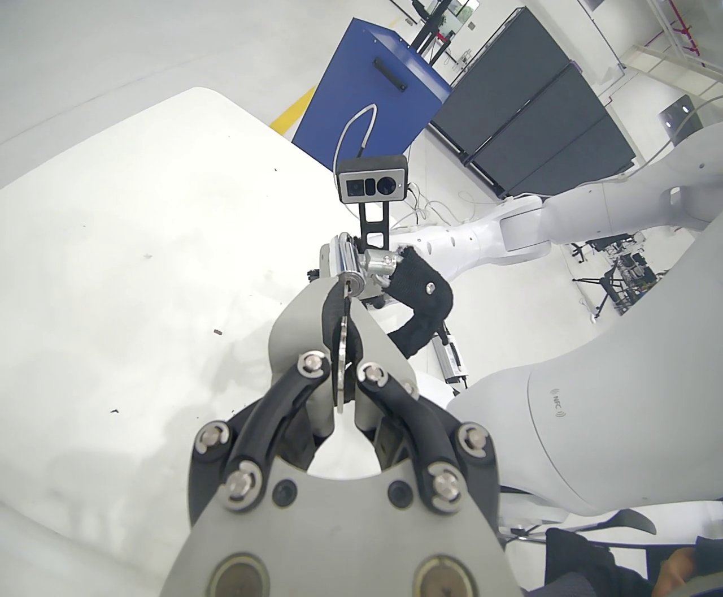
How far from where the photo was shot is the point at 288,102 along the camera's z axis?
198.9 cm

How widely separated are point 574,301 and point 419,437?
4937 mm

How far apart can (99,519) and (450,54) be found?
6.512 meters

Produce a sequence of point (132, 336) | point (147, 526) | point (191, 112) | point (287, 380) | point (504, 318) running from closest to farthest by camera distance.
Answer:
point (287, 380) → point (147, 526) → point (132, 336) → point (191, 112) → point (504, 318)

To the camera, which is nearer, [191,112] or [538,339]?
[191,112]

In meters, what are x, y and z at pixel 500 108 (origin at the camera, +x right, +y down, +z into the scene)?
(1.905, -2.387, 3.169)

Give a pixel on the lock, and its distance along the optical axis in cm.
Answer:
[361, 265], 15.6 cm

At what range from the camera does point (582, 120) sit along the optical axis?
2997mm

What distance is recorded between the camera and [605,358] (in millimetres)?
312

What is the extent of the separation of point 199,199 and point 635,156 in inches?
199.14

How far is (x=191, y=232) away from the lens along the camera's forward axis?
39.5cm

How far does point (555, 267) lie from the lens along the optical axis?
4.089 m

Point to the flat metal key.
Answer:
[342, 361]

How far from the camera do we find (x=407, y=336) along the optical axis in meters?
0.193

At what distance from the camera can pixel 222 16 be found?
2129 millimetres

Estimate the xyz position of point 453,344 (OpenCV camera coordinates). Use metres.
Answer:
(0.622, 0.238, 1.546)

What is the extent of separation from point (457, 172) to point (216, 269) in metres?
3.995

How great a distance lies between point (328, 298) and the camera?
124 millimetres

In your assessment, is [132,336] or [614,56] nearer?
[132,336]
